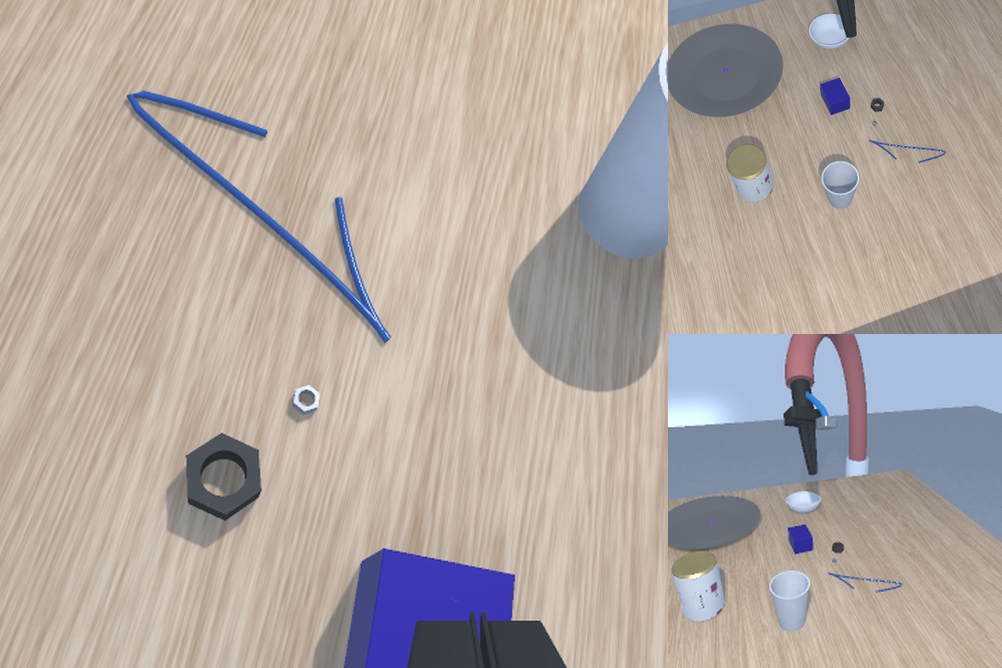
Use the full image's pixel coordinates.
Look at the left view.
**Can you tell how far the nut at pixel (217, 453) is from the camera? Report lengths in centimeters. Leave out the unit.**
27.1

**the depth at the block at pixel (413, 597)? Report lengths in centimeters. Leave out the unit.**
23.4

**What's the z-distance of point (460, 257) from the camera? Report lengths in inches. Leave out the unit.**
13.1

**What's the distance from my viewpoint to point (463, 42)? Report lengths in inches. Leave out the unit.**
15.2

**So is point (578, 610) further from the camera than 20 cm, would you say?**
yep

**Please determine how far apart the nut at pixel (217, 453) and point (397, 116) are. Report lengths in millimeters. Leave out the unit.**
189

